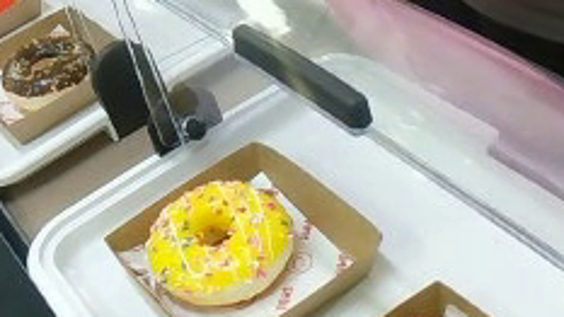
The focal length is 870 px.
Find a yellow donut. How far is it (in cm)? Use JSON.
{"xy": [223, 238], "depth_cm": 56.3}
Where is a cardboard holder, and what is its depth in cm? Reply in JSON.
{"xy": [357, 238], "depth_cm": 53.7}
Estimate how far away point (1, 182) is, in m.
0.682
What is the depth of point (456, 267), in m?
0.520
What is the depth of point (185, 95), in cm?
64.5
